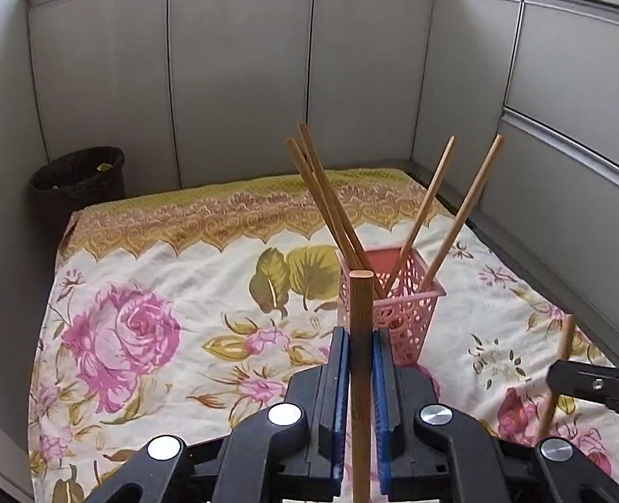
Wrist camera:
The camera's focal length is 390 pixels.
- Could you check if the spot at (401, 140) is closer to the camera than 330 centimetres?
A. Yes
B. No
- A.
